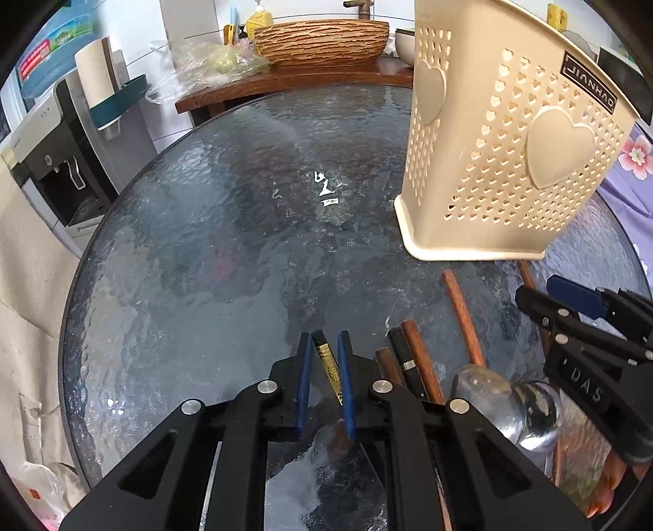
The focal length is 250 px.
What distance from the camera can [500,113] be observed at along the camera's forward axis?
66mm

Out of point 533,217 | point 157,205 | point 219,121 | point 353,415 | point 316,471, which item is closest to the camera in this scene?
point 353,415

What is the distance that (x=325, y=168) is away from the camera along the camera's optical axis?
217mm

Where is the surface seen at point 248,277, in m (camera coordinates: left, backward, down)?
(0.050, -0.157, 0.001)

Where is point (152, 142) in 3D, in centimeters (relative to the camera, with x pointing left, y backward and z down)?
(56.9, -58.9, -43.4)

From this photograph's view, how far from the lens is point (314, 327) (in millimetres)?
138

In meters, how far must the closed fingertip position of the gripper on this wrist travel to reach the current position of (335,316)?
0.016

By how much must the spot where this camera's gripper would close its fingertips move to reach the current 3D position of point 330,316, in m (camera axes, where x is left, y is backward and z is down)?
(-0.003, -0.010, -0.011)

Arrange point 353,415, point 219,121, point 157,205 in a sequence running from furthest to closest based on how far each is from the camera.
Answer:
point 219,121
point 157,205
point 353,415

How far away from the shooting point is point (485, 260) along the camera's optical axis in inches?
6.09

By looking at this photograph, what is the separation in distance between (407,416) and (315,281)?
0.103 meters

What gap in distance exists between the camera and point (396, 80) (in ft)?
1.473

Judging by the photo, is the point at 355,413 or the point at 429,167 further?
the point at 429,167

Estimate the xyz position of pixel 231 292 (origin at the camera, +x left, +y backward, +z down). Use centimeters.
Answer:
(6.0, -15.1, 1.1)

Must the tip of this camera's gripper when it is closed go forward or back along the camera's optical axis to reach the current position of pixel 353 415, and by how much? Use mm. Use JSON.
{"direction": "back", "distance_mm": 64}

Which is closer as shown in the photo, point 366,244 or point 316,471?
point 316,471

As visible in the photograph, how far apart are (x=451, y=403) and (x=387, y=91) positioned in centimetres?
48.5

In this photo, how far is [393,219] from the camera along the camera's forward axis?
178 mm

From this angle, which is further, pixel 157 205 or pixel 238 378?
pixel 157 205

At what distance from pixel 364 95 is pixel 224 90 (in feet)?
1.213

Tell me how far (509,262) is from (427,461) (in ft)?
0.556

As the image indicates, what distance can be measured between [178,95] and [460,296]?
74.2cm

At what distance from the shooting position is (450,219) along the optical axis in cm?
12.8

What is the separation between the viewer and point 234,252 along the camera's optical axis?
0.552 feet

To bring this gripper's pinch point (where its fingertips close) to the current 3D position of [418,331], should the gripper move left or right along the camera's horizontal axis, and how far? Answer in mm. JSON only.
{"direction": "right", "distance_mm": 50}

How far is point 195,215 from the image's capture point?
19.3 cm

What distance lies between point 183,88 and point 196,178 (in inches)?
19.74
